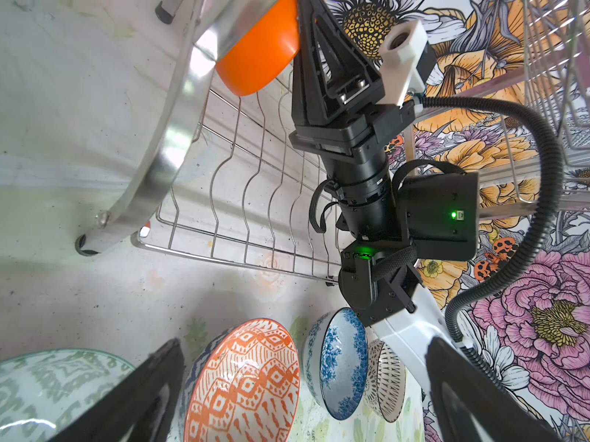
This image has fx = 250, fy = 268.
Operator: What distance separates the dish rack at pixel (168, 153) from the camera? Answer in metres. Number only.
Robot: 0.102
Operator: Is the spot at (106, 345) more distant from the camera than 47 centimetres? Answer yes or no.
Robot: no
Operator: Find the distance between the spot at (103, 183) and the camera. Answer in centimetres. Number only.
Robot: 20.5
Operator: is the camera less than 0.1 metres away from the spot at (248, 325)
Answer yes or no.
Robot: no
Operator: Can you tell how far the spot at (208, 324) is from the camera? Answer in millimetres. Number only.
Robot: 254
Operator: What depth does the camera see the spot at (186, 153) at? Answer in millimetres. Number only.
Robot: 107
